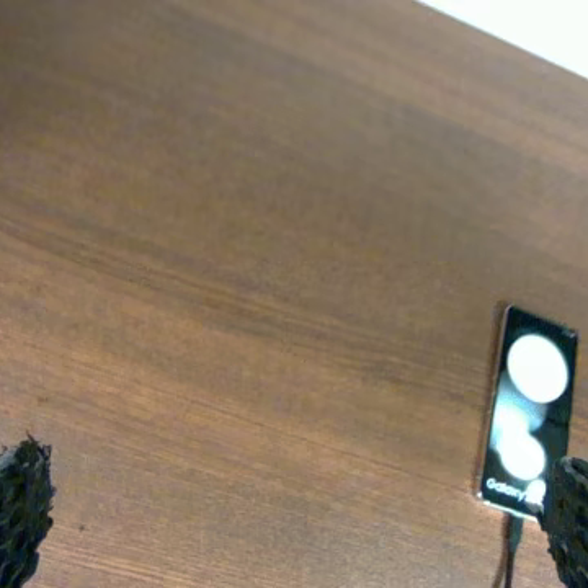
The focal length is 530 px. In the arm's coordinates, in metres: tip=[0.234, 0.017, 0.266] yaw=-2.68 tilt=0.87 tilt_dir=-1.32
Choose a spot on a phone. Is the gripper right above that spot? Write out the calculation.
Phone: at (533, 376)
Going straight down, the gripper lands at: (200, 502)
Offset right in the image ≈ 0.262 m
Offset up in the image ≈ 0.100 m
Image right, in the arm's axes = (cos(yaw), sin(yaw)) = (cos(-2.68), sin(-2.68)) = (-0.895, -0.445)
Image up, in the arm's axes = (-sin(yaw), cos(yaw)) = (0.445, -0.895)
Move = offset right × image right + offset up × image up = 0.262 × (-0.895, -0.445) + 0.100 × (0.445, -0.895) = (-0.190, -0.206) m
Target = tip + move = (0.234, 0.017) + (-0.190, -0.206) = (0.044, -0.189) m
Length of the move = √((-0.190)² + (-0.206)²) = 0.280 m
Lined up (within 0.02 m)? 0.280 ≥ 0.02, so no
